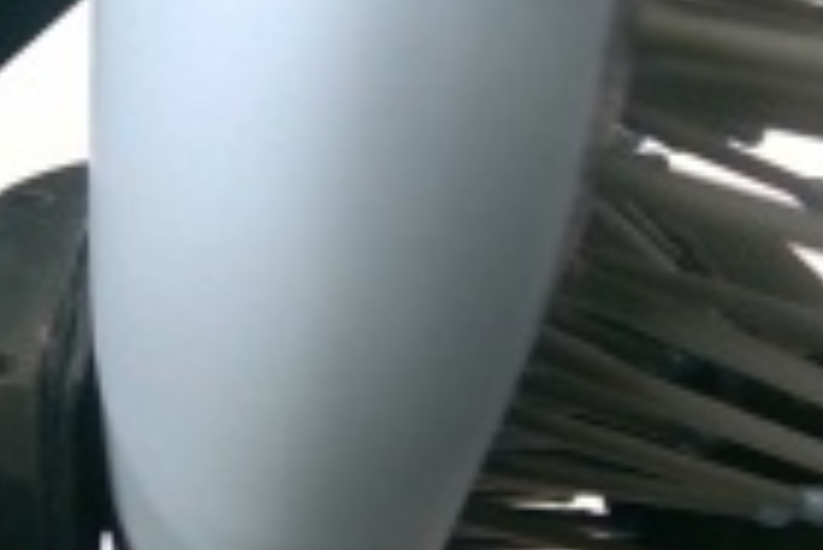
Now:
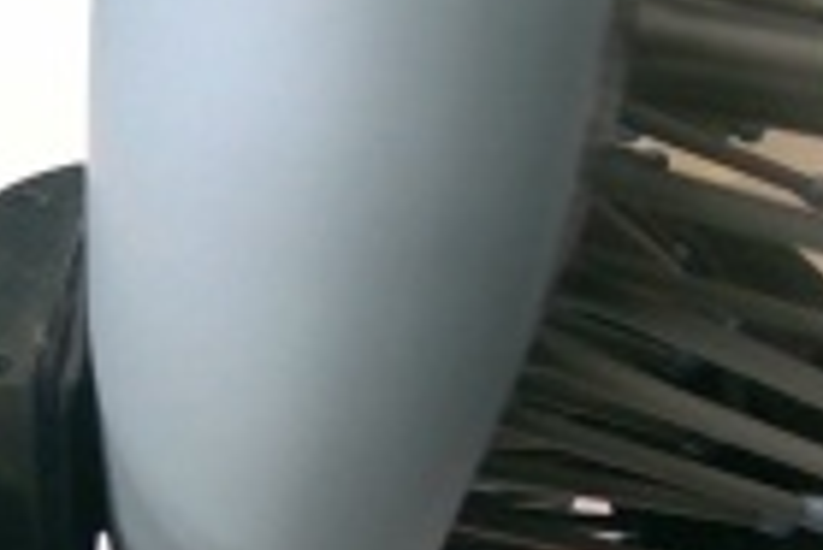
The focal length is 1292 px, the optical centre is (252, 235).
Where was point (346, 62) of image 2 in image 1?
moved
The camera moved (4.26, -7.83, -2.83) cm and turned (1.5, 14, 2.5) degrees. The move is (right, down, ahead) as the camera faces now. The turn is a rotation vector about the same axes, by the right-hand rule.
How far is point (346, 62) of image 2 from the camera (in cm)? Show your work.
In image 1: it moved, so can't triangulate
Depth ~ 5.4 cm
